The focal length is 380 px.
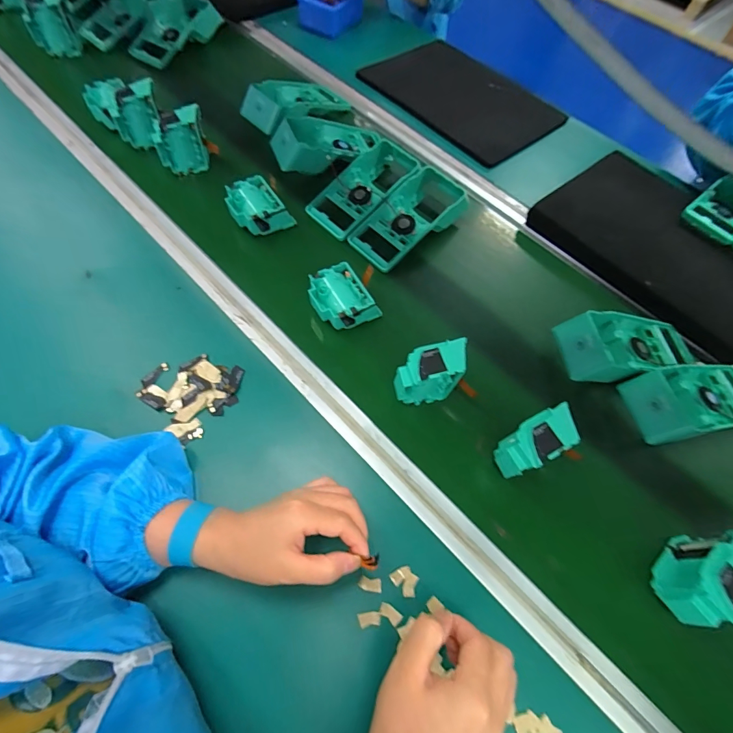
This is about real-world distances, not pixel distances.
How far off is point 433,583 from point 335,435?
176mm

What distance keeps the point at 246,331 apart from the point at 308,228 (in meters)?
0.199

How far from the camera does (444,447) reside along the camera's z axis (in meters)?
0.437

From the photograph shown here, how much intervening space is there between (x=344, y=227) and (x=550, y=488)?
43.7 cm

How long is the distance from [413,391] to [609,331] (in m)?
0.290

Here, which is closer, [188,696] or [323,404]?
[188,696]

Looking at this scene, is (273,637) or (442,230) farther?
(442,230)

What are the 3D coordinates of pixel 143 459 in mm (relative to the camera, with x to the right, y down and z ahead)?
(-198, 84, 333)

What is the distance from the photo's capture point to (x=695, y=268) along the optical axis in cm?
57.8

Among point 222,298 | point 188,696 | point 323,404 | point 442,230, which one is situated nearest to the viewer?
point 188,696

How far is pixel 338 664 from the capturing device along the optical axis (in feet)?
1.087

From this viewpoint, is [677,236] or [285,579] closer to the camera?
[285,579]

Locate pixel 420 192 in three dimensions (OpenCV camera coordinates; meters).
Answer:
(0.083, -0.270, 0.612)

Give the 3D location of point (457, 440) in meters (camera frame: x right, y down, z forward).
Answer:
(0.104, 0.087, 0.440)

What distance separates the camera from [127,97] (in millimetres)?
567

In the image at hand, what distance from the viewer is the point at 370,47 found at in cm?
108.6

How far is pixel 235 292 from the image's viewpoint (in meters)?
0.502

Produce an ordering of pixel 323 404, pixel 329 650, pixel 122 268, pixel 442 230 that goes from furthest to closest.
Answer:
pixel 122 268 → pixel 442 230 → pixel 323 404 → pixel 329 650

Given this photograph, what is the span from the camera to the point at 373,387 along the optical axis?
0.467 meters

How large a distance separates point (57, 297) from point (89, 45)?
1.553ft

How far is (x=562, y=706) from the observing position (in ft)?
1.073

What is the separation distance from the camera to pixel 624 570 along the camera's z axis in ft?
1.289

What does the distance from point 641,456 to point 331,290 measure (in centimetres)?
42.1
